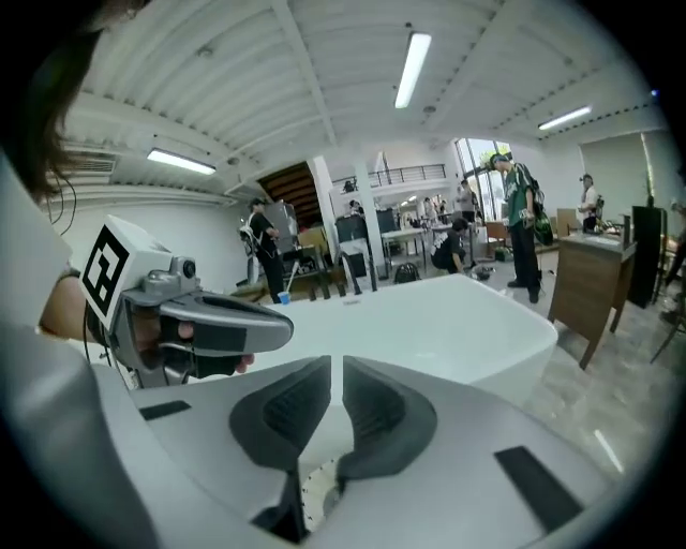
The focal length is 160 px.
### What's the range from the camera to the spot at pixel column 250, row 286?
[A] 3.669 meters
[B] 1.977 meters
A

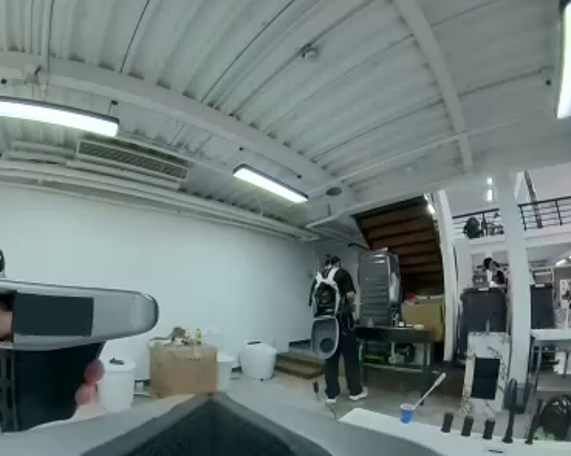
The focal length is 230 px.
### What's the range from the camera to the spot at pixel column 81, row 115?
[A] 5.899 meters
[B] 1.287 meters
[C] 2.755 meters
B

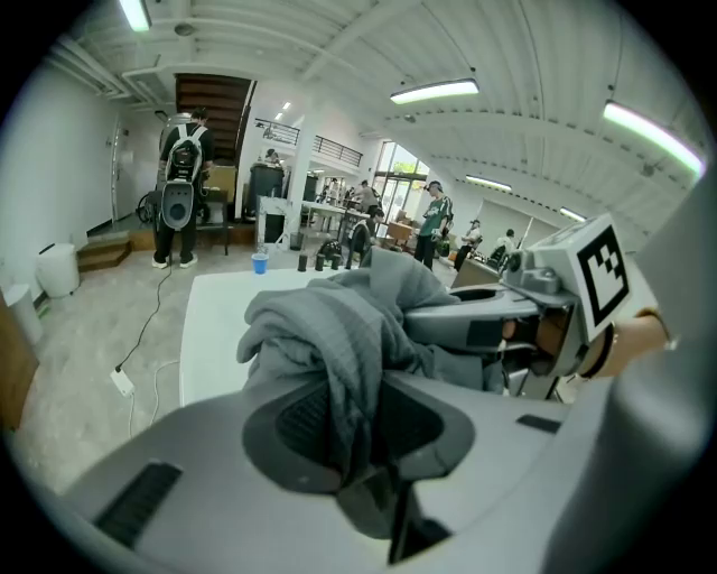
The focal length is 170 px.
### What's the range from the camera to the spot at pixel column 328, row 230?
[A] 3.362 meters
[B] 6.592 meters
A

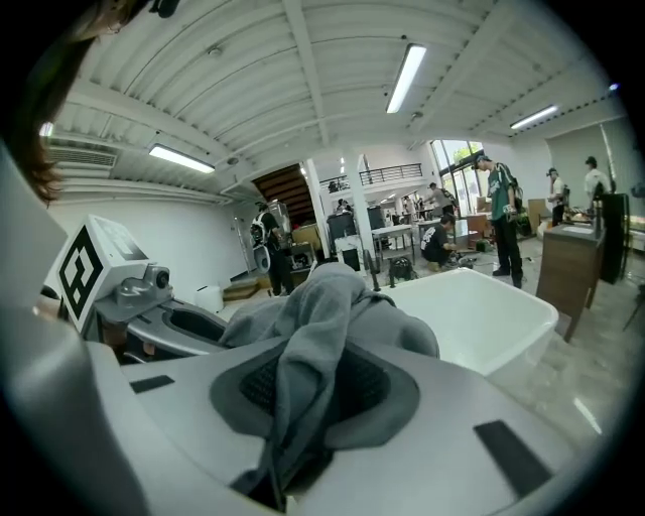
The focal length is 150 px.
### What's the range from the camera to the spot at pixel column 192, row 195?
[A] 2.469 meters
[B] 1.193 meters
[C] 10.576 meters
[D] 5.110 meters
A

